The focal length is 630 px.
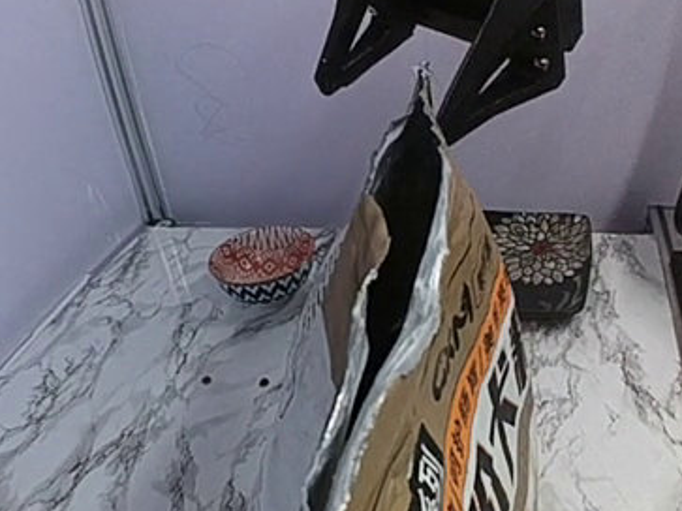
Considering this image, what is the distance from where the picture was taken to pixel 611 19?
2.102 feet

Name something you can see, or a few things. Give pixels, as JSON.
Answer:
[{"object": "small red-patterned bowl", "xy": [263, 262]}]

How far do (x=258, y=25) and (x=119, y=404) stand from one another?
1.643 feet

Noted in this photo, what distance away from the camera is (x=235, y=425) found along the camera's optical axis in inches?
21.28

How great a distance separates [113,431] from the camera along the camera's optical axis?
0.55 m

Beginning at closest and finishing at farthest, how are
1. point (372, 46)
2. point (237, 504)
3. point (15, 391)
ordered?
point (372, 46) < point (237, 504) < point (15, 391)

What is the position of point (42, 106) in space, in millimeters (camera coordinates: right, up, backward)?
(-392, 198, -756)

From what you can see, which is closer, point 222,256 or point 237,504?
point 237,504

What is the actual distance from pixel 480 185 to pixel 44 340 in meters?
0.57

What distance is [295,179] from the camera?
0.88 metres

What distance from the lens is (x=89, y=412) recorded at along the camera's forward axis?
578 millimetres

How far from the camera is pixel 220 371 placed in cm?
60.8

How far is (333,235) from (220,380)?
28.4 centimetres

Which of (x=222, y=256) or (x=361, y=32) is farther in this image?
(x=222, y=256)

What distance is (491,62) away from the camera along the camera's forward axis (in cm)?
24.8

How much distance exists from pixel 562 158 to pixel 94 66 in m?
0.66

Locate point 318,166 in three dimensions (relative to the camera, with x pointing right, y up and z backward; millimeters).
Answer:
(-31, 122, -861)

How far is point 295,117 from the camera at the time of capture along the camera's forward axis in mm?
835
